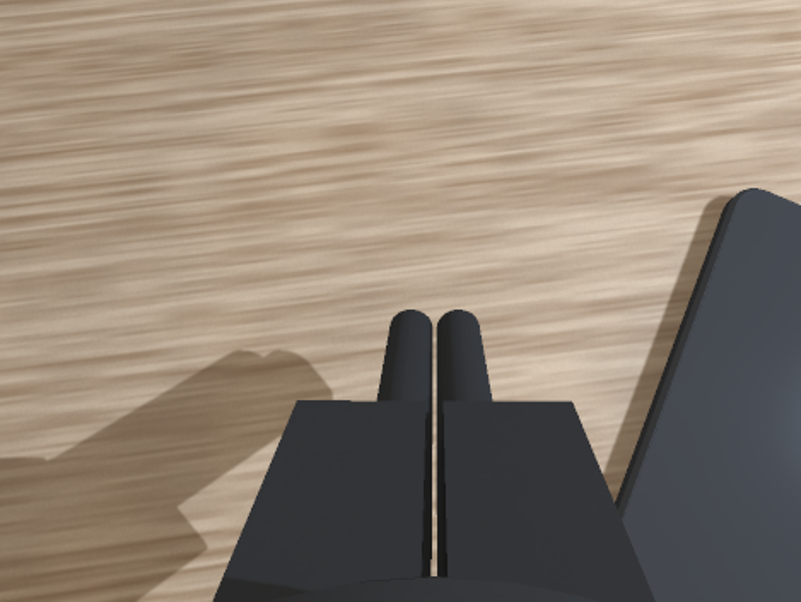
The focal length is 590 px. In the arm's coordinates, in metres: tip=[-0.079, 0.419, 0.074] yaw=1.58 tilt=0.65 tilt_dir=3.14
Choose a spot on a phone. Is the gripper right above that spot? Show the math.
Phone: at (764, 419)
Spot straight below the gripper: (433, 370)
Offset right in the picture ≈ 0.097 m
Offset up in the picture ≈ -0.016 m
Picture right, in the arm's axes = (cos(yaw), sin(yaw)) = (cos(1.58), sin(1.58)) = (-0.009, 1.000)
Picture up, in the arm's axes = (-sin(yaw), cos(yaw)) = (-1.000, -0.009)
Move = offset right · picture right + offset up · picture up = 0.097 · (-0.009, 1.000) + (-0.016) · (-1.000, -0.009) = (0.015, 0.097) m
Target = tip + move = (-0.079, 0.419) + (0.015, 0.097) = (-0.064, 0.516) m
Length of the move = √(0.015² + 0.097²) = 0.098 m
Lined up (within 0.02 m)? 0.098 ≥ 0.02, so no
